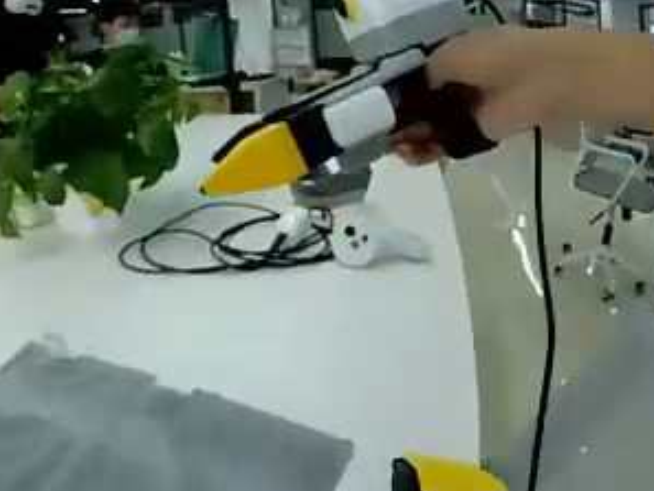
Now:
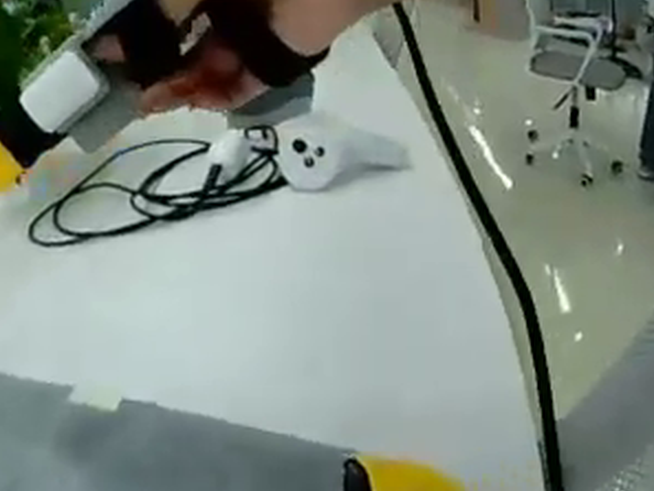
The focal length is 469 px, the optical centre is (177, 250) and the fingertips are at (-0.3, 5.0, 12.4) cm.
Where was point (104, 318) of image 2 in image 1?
[184, 332]
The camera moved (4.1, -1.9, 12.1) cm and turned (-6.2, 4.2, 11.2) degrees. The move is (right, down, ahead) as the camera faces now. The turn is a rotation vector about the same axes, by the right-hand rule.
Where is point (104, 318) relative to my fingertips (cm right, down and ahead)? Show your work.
In image 1: (184, 332)
Lens distortion: small
Without the rotation = (184, 332) rotated by (6.2, -4.2, -11.2) degrees = (161, 281)
Shift in x = 161 - 104 = 57 px
Pixels from centre = 161 - 177 = -16 px
Depth = (focal length × move right - pixels from centre × move ahead) / shift = (469 × 4.1 - (-16) × 12.1) / 57 = (1922.9 - (-193.6)) / 57 = 2116.5 / 57 = 37.1 cm
Right of the camera = (x - centre x) × depth / focal length = (104 - 177) × 37.1 / 469 = -5.8 cm
Down from the camera = (y - centre y) × depth / focal length = (318 - 250) × 37.1 / 469 = 5.4 cm
From the fingertips = (right, down, depth) - fingertips = (-5.8, 5.4, 37.1) - (-0.3, 5.0, 12.4) = (-5.5, 0.4, 24.7) cm
Would the fingertips close on that exact spot? no
